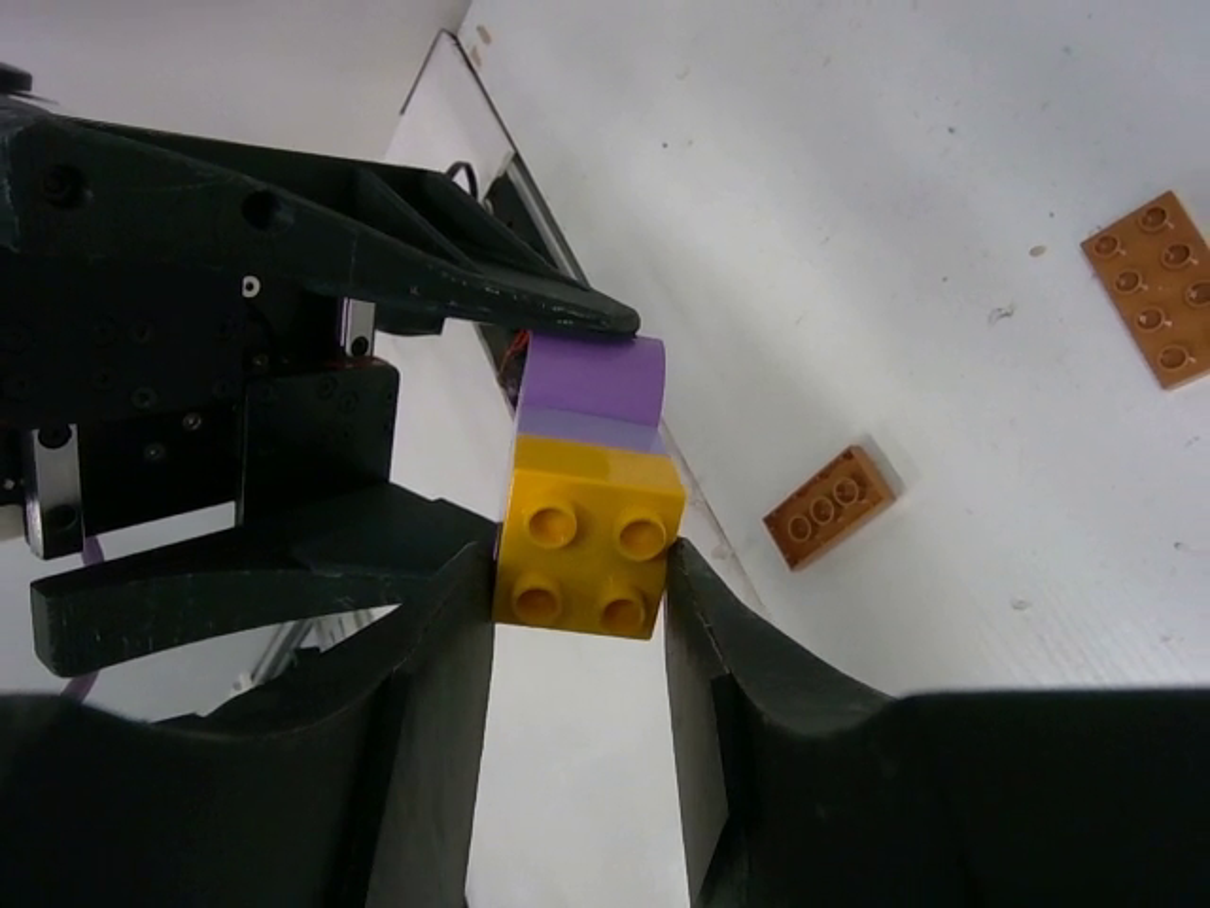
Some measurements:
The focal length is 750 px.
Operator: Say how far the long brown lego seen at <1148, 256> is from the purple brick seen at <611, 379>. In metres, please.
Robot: 0.219 meters
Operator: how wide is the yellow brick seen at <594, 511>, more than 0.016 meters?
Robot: yes
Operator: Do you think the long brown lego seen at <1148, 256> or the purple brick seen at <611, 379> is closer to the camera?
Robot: the purple brick
